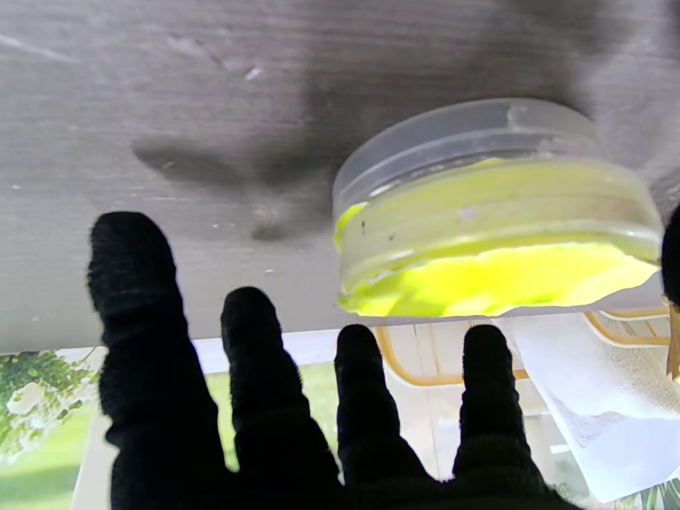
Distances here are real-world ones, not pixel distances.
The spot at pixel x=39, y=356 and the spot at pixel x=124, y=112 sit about 445 mm from each other.
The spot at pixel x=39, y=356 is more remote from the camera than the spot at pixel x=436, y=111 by 327 mm.
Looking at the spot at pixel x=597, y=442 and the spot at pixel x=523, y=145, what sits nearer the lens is the spot at pixel x=523, y=145.
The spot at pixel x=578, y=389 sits 466 mm from the camera.
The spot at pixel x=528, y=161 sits 83 mm from the camera.
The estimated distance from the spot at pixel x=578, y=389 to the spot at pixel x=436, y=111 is 506 mm.
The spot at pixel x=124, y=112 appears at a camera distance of 90 mm.
